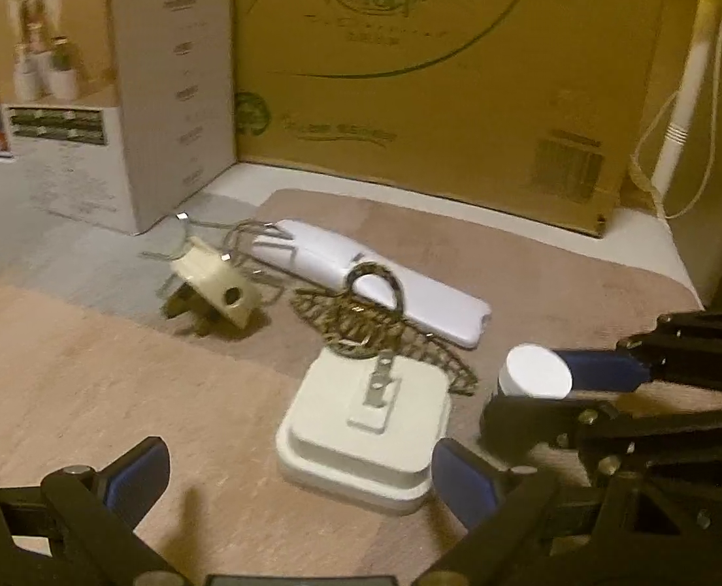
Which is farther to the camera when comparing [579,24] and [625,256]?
[625,256]

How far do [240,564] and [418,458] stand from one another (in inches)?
2.95

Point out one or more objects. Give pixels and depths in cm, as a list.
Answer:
- tall white carton (159, 95): 27.6 cm
- long white remote-like case (439, 307): 26.4 cm
- big brown cardboard box (445, 63): 31.8 cm
- brown mat (53, 369): 20.6 cm
- square white charger (368, 427): 17.2 cm
- cream plug adapter (217, 291): 21.8 cm

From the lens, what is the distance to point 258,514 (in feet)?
0.550

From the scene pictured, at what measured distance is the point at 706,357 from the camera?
15.7 cm

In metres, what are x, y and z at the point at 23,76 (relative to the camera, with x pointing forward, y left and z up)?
(0.247, 0.221, 0.153)

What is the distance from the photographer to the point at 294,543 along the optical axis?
16.1cm

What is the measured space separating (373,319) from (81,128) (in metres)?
0.220

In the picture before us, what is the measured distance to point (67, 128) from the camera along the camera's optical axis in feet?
0.866

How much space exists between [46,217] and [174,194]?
0.350 ft

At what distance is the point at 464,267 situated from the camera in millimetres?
312

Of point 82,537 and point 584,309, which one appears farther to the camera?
point 584,309

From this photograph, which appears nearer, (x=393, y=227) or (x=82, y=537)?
(x=82, y=537)

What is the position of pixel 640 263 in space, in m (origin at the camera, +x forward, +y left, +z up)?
(0.348, -0.227, 0.027)

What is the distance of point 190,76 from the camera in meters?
0.300

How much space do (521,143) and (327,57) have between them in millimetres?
157

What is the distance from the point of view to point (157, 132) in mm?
287

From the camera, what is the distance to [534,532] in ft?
0.242
